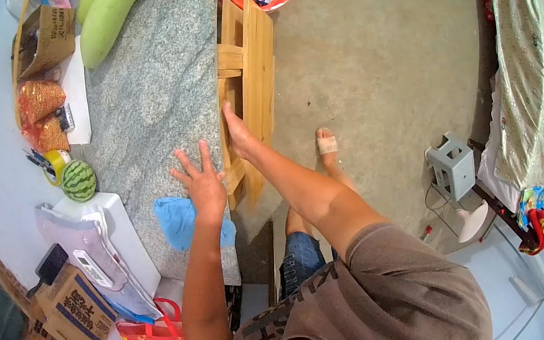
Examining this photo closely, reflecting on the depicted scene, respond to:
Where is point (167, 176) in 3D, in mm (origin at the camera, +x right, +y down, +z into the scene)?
(-258, 18, 494)

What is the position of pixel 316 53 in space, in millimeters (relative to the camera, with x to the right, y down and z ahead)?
(208, -540, 896)

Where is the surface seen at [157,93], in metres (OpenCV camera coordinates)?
(-0.246, -0.160, 0.399)

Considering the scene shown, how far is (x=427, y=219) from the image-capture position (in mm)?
1420

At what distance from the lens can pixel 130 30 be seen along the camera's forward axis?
0.325 meters

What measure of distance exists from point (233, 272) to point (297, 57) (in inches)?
36.74

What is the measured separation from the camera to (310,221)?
37.2 cm

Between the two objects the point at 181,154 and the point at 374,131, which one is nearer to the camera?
the point at 181,154

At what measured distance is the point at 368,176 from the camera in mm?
1227

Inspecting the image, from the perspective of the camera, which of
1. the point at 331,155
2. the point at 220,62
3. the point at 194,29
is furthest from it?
the point at 331,155

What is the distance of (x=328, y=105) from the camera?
3.329ft

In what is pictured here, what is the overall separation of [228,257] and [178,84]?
50.9 centimetres

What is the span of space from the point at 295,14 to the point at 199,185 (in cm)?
91.0

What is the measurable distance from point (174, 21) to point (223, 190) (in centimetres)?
37.0

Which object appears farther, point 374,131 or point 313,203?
point 374,131

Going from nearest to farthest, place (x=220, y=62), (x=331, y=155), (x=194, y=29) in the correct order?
1. (x=194, y=29)
2. (x=220, y=62)
3. (x=331, y=155)

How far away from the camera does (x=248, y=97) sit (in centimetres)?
58.8

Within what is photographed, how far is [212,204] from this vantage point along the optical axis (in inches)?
16.06

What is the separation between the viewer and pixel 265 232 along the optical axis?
1368 mm

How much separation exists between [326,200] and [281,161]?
116mm

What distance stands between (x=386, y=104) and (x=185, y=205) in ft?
3.469

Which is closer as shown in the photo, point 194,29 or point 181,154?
point 194,29

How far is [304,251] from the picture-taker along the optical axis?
0.727m
